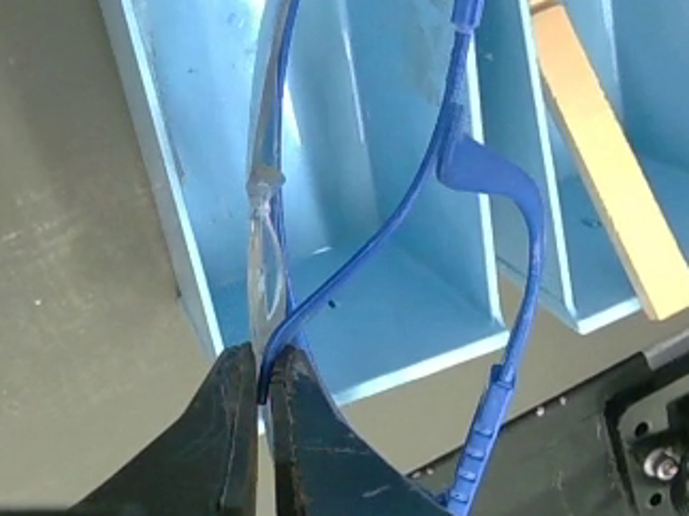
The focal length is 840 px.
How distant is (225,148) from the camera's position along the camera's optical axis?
0.810 ft

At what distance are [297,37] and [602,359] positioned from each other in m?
0.186

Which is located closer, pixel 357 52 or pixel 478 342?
pixel 478 342

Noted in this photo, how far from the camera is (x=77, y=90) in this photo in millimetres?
229

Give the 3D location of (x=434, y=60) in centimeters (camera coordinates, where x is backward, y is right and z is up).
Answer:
(-20.2, 2.1, 4.7)

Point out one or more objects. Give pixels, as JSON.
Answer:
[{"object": "blue-rimmed safety glasses", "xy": [483, 160]}]

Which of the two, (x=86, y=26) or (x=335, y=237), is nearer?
(x=86, y=26)

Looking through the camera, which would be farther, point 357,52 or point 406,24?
point 357,52

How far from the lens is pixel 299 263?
10.50 inches

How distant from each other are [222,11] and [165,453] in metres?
0.167

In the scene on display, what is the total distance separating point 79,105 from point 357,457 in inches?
6.67

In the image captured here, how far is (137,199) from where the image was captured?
24.7 cm

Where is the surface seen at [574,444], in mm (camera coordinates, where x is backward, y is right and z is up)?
(-350, 93, -76)

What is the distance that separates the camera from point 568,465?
0.353 meters

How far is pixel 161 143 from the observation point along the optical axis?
171 mm

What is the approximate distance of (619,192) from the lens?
0.222 m

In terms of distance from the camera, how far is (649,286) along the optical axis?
0.223 meters

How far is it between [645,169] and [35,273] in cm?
19.9
